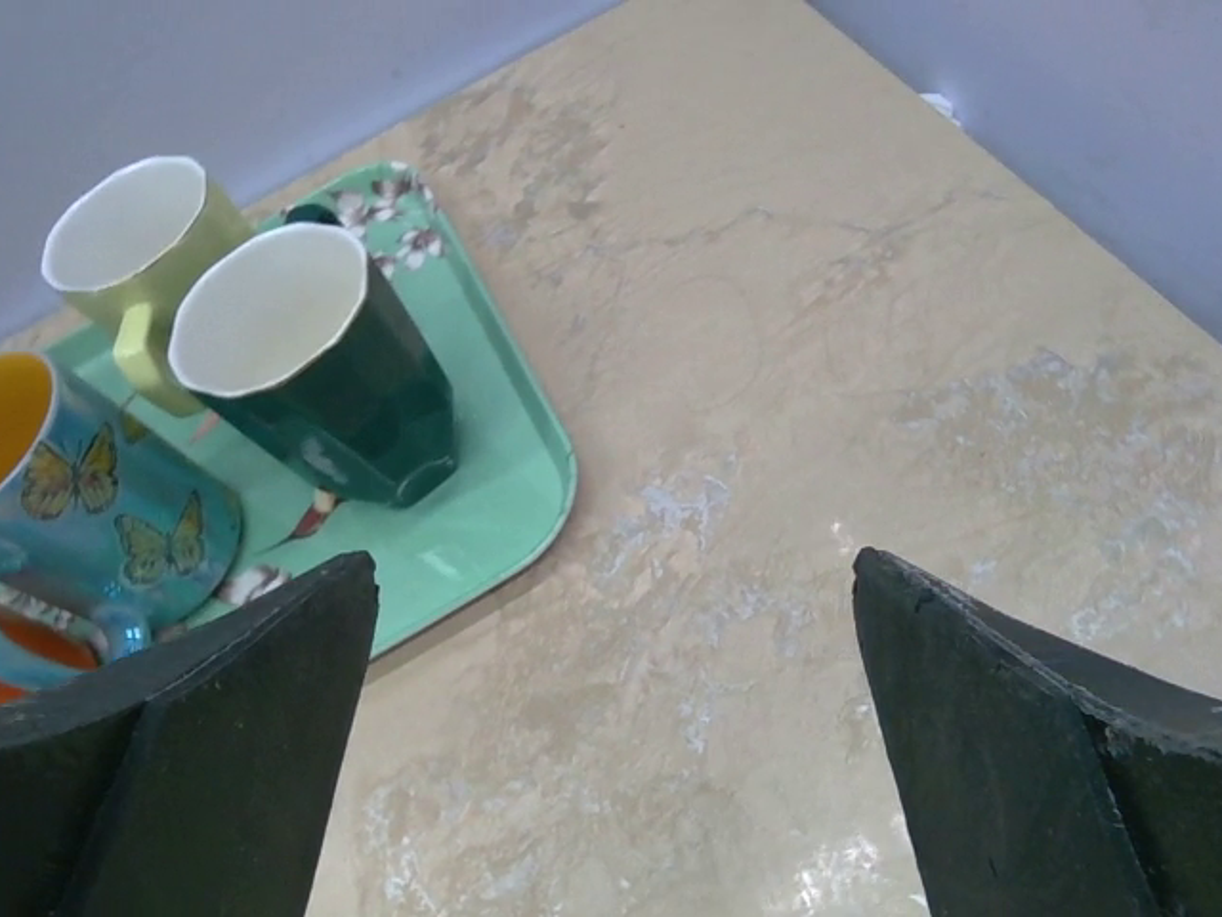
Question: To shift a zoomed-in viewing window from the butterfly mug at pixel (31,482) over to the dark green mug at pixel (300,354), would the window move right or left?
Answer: Right.

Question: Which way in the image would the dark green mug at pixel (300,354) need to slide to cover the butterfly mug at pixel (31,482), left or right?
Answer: Left.

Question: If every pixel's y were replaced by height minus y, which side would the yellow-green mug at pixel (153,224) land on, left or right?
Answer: Left.

